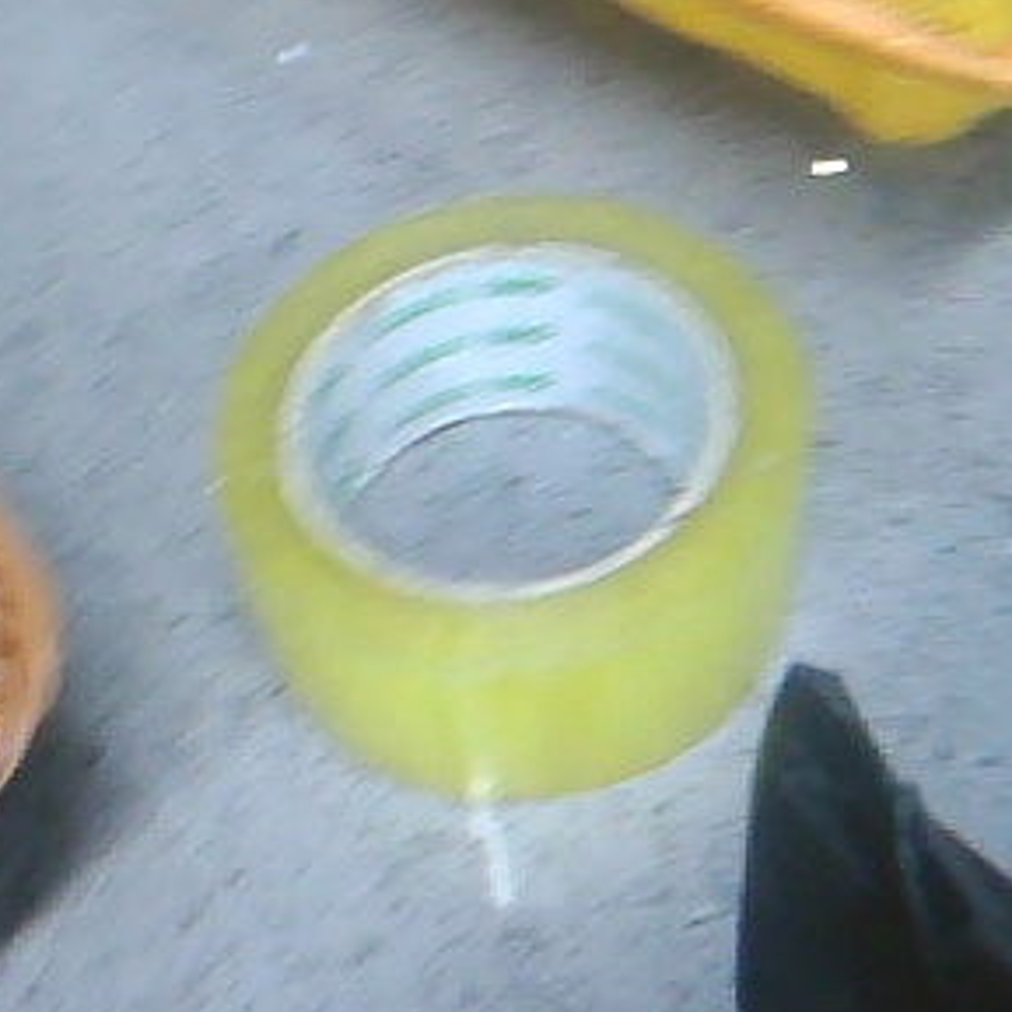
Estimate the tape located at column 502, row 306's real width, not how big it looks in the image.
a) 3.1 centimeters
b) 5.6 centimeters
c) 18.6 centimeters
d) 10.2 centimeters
d)
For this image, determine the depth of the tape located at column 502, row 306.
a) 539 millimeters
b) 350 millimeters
b)
